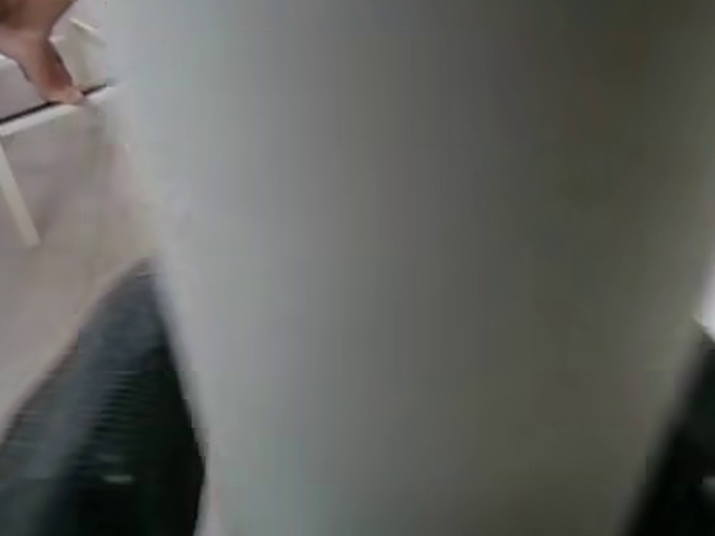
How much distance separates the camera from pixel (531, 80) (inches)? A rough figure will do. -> 2 in
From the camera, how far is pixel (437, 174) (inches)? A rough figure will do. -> 2 in
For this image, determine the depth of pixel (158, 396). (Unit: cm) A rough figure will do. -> 6 cm
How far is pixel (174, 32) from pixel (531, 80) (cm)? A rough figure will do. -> 3 cm
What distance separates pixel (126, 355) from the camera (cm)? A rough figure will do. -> 6 cm
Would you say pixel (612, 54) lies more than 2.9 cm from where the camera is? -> yes
